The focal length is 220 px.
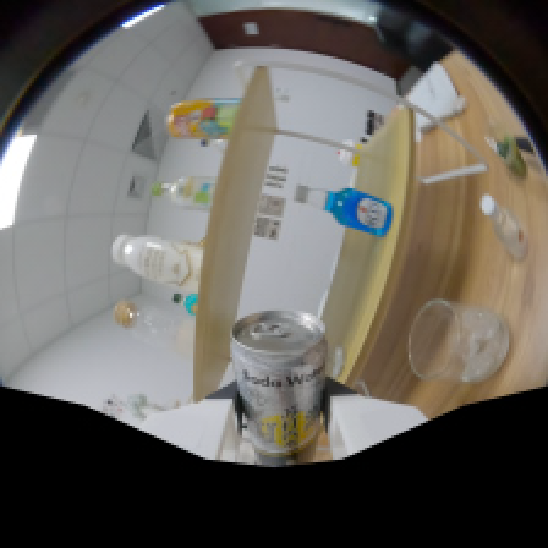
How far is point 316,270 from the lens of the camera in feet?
6.72

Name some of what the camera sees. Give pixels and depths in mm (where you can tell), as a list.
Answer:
- silver soda water can (282, 382)
- white bottle (157, 258): 208 mm
- green sprig (519, 152)
- blue bottle (363, 211): 183 mm
- wooden shelf rack (233, 221)
- wooden tabletop (490, 245)

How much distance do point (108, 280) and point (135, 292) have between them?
524mm

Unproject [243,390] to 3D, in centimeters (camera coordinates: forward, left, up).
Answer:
(10.1, 1.6, -6.1)

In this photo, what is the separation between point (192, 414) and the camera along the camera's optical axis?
0.08 metres

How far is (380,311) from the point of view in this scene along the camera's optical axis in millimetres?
188

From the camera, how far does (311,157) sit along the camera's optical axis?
1815mm

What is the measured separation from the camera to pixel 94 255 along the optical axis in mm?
1352

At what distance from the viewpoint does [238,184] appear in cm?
20.2

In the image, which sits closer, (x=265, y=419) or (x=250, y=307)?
(x=265, y=419)

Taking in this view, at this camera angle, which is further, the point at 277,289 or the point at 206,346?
the point at 277,289

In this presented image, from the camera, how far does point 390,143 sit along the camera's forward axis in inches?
7.72

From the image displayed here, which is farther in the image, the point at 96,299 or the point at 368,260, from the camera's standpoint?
the point at 96,299

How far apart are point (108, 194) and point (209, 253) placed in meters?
1.93

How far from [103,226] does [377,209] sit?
2.05m

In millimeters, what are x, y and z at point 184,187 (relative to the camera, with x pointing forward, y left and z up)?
(196, 93, 92)

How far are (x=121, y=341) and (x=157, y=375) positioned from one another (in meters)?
0.48

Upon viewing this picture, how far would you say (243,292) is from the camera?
7.030 ft
